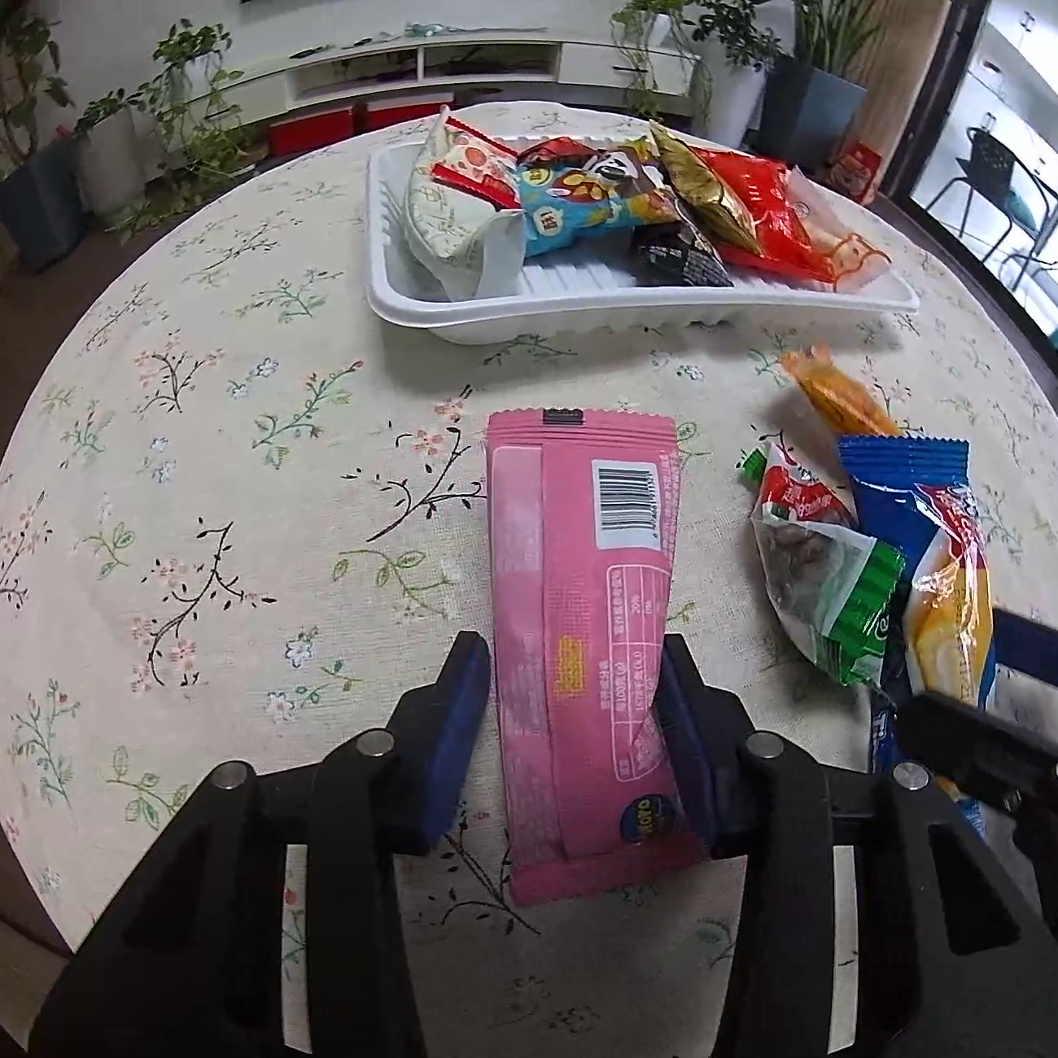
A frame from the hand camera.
To grasp the pink snack packet, the gripper must open about 0.035 meters.
The z-distance from the camera to the pink snack packet is 0.103 meters.
The camera is separated from the flowered tablecloth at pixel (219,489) by 0.137 meters.
